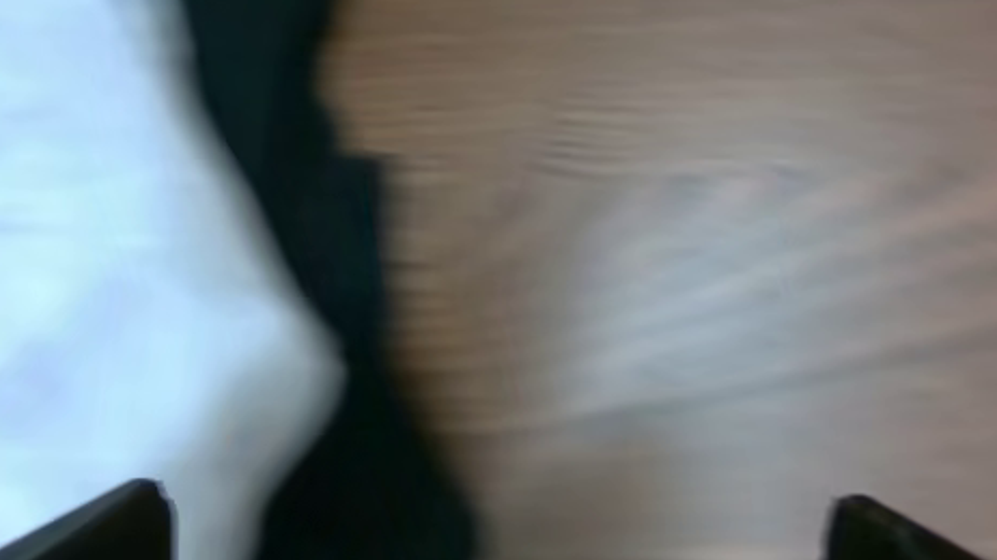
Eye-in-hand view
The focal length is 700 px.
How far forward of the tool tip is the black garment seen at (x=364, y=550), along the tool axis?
In the pointing direction, the distance still to close between the jaws and the black garment seen at (x=364, y=550) is 86 mm.

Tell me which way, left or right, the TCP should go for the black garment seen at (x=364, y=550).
Relative to the end effector, the black garment seen at (x=364, y=550) falls on the left.

